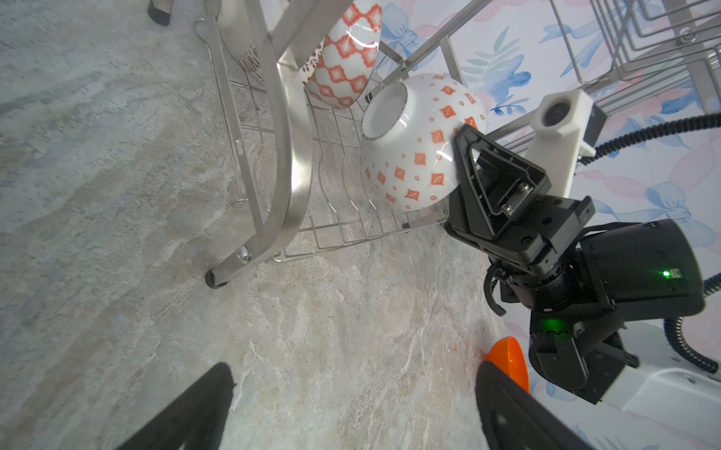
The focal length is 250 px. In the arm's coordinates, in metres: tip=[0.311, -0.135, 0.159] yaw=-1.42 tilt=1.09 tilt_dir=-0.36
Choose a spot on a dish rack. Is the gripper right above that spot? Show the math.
Dish rack: at (316, 213)
Spot straight below the gripper: (216, 365)
Error right in the picture ~ 0.081 m
Error up in the picture ~ 0.151 m
Picture right, in the arm's axes = (cos(yaw), sin(yaw)) = (cos(-1.42), sin(-1.42)) = (0.150, -0.989)
Picture up, in the arm's axes = (-sin(yaw), cos(yaw)) = (0.989, 0.150)
Move = error right * picture right + error up * picture up = 0.081 * (0.150, -0.989) + 0.151 * (0.989, 0.150) = (0.161, -0.057) m
Target = tip + move = (0.311, -0.135) + (0.161, -0.057) = (0.472, -0.192) m
Length of the move = sqrt(0.161**2 + (-0.057)**2) = 0.171 m
Lined up (within 0.02 m)? 0.171 >= 0.02, so no
